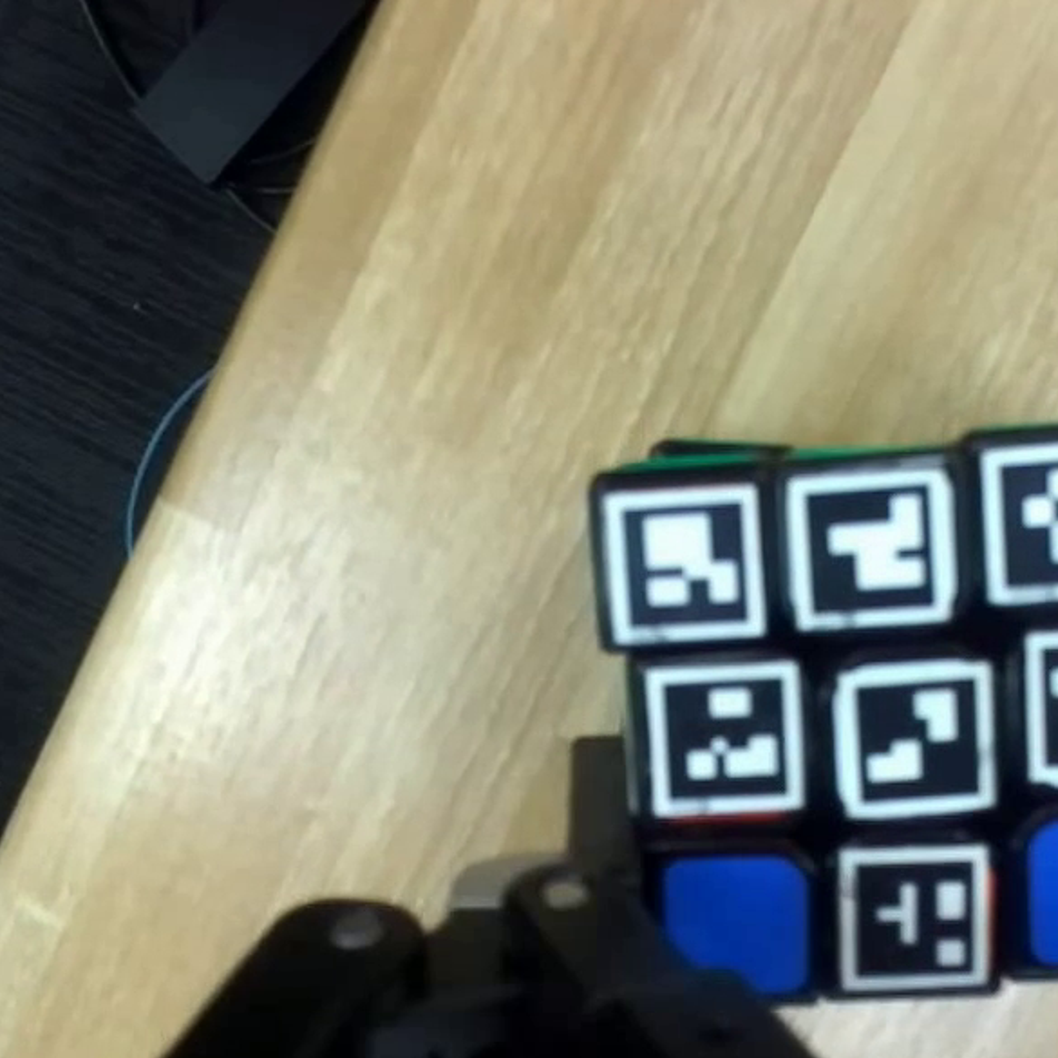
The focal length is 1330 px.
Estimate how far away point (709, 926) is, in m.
0.132
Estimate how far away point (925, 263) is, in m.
0.179
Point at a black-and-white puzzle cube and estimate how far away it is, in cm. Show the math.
Position in the image: (910, 888)
Endpoints: (837, 920), (992, 917)
Size in pixels = sqrt((992 - 837)^2 + (920 - 917)^2) = 155 px
Actual size: about 1.5 cm
Depth = focal length * actual size / size in pixels = 1330 * 1.5 / 155 = 12.9 cm
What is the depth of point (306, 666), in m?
0.192
